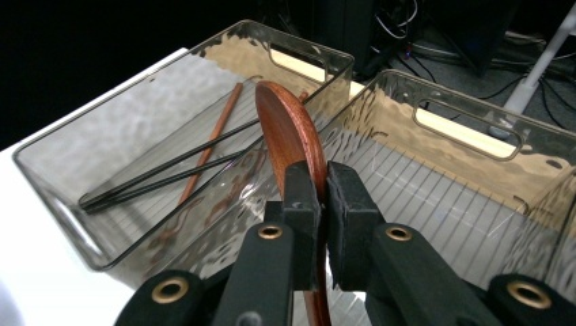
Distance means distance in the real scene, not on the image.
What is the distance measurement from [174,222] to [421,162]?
224 mm

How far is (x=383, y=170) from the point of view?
280mm

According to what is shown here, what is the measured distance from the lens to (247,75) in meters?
0.391

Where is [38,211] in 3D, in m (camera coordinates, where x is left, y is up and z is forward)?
(0.247, -0.048, 0.290)

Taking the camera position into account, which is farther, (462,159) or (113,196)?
(113,196)

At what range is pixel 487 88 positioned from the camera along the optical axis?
1.306 meters

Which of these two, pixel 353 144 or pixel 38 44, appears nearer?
pixel 353 144

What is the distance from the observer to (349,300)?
21.1cm

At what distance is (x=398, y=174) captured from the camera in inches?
10.83

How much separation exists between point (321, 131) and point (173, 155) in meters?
0.180

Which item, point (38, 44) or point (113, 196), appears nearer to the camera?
point (113, 196)

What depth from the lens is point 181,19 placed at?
31.16 inches

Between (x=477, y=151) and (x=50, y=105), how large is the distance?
2.390 ft

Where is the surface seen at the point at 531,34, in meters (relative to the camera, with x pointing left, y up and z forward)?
(-1.203, 0.634, 1.447)

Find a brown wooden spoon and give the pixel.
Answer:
(288, 136)

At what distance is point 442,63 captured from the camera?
1452 millimetres

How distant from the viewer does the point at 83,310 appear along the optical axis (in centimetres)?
22.6

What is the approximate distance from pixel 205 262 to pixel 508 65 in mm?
1678
